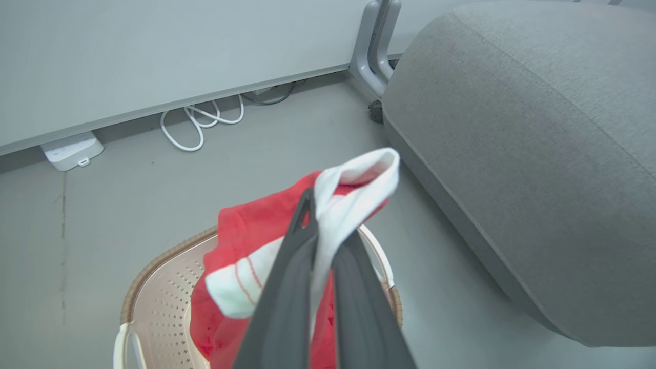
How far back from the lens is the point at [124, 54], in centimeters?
40.9 centimeters
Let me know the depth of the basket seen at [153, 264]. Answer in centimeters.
28.6 centimeters
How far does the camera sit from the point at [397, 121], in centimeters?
51.7 centimeters
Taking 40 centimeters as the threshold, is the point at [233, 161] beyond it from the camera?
Yes
